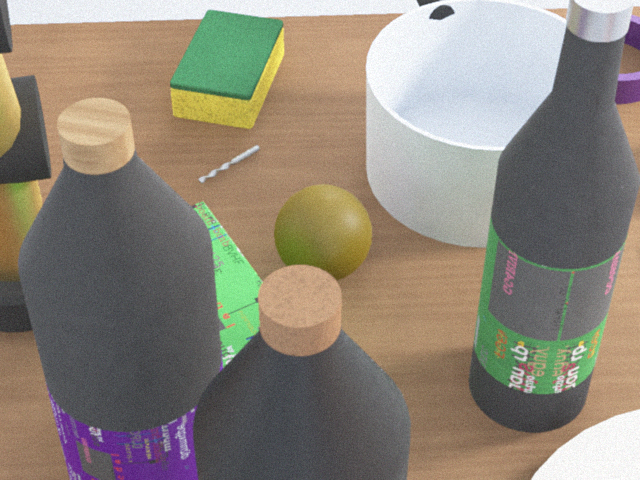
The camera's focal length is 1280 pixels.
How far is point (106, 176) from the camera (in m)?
0.527
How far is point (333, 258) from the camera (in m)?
0.840
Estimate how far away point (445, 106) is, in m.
1.006
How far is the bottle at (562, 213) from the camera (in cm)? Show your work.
Real size ≈ 7.4 cm
Endpoints: (492, 203), (629, 223)
Apparent size = √((629 - 492)² + (223 - 203)²) = 138 px
Distance = focal length · real size / apparent size = 1280 · 7.4 / 138 = 68.6 cm
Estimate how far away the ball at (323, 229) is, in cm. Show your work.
Real size ≈ 6.4 cm
Endpoints: (278, 216), (370, 243)
Apparent size = √((370 - 278)² + (243 - 216)²) = 96 px
Distance = focal length · real size / apparent size = 1280 · 6.4 / 96 = 85.3 cm
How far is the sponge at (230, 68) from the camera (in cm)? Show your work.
Real size ≈ 7.5 cm
Endpoints: (181, 60), (273, 75)
Apparent size = √((273 - 181)² + (75 - 60)²) = 93 px
Distance = focal length · real size / apparent size = 1280 · 7.5 / 93 = 103.2 cm
